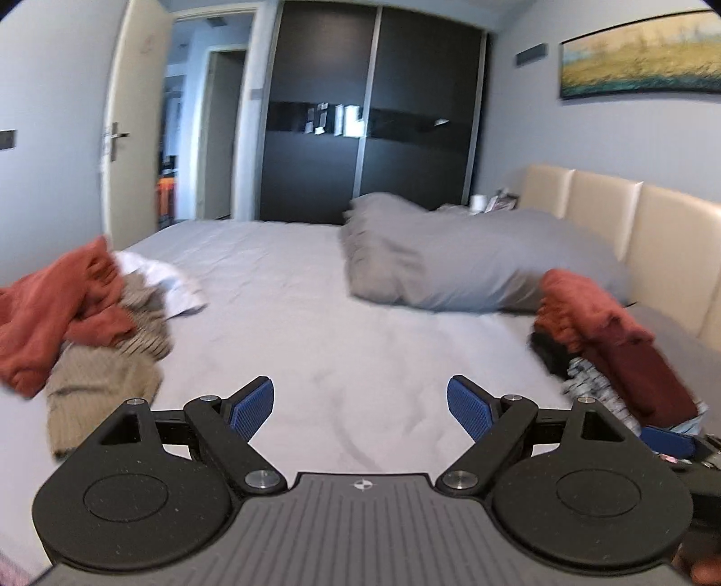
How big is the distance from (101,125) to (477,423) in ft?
7.600

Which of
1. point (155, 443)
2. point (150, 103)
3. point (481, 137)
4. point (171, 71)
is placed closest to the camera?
point (155, 443)

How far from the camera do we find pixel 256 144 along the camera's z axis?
2204 mm

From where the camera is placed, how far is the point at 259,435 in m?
0.407

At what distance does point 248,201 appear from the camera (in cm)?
236.1

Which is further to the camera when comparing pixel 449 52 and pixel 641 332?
pixel 449 52

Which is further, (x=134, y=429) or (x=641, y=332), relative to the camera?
(x=641, y=332)

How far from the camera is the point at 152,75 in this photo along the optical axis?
1667 millimetres

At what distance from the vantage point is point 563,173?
1352mm

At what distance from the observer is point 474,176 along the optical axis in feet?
8.068

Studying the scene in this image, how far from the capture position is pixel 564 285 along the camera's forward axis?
62.6 centimetres

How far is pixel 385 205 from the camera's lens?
135.6cm

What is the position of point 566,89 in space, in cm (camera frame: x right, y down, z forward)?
(108.5, -112.3, 127.4)

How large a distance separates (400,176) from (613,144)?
1.627 m

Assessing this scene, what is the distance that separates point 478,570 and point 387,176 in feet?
8.497

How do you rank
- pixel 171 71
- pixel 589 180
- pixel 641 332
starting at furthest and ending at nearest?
pixel 171 71 > pixel 589 180 > pixel 641 332

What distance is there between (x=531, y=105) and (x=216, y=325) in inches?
83.57

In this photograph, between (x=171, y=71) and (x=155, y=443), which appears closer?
(x=155, y=443)

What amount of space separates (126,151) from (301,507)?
2458 mm

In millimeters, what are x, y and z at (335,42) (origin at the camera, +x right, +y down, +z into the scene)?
(-206, -1943, 1967)

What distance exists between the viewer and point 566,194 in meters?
1.337

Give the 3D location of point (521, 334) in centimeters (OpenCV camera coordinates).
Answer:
(40.2, 8.8, 78.0)

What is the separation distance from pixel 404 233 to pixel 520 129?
149.2 cm
